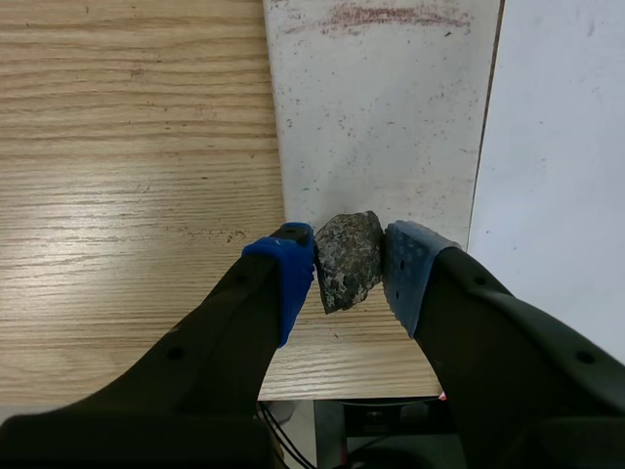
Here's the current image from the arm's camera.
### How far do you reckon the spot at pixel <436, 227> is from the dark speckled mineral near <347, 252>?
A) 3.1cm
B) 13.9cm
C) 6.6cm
A

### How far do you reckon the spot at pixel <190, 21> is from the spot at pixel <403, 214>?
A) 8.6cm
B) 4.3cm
A

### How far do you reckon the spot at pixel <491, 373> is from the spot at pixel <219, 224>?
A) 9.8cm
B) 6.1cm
A

